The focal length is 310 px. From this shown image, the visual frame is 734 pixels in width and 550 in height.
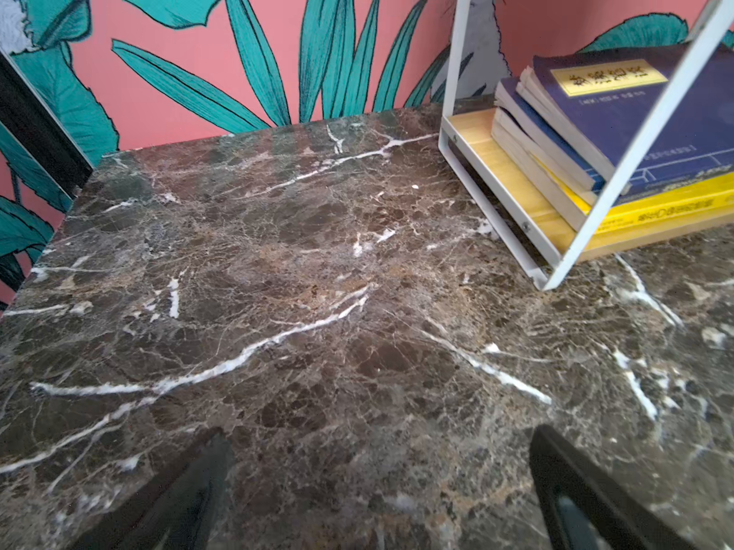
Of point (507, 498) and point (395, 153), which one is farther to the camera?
point (395, 153)

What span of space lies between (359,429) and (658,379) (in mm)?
182

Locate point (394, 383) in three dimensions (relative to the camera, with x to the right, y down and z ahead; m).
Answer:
(0.017, 0.063, 0.194)

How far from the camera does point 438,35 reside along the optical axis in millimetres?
386

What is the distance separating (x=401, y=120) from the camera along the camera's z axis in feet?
1.307

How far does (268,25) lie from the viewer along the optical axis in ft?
1.130

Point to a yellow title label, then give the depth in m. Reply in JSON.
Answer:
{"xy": [607, 76], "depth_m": 0.236}

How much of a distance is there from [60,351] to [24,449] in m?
0.061

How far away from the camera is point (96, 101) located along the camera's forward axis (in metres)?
0.363

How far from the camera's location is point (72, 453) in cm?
18.4

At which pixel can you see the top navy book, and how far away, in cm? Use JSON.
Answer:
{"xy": [731, 113], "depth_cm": 21.1}

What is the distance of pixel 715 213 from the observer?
0.695ft

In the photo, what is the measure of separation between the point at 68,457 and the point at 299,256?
0.584ft

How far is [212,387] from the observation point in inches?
7.91

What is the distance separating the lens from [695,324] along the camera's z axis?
20.3 centimetres

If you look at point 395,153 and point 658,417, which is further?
point 395,153

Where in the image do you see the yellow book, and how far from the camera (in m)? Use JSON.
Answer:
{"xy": [716, 190], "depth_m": 0.206}

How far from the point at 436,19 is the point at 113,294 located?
0.443 meters

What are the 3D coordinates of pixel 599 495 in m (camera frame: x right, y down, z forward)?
(0.050, 0.044, 0.067)

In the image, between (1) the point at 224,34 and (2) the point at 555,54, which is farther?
(2) the point at 555,54
